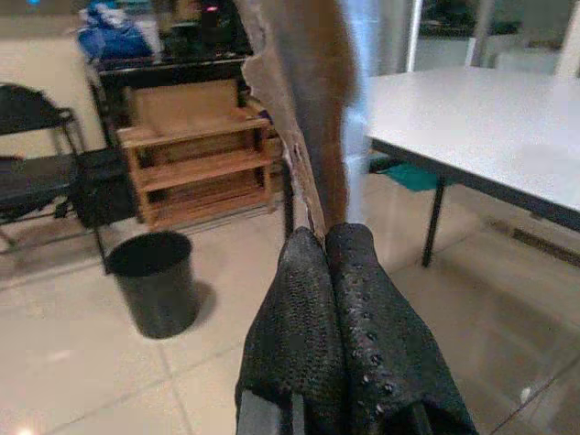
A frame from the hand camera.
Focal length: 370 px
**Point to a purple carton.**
purple carton not visible

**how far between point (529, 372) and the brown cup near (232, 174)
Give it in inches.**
not in frame

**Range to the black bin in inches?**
around 36.6 in

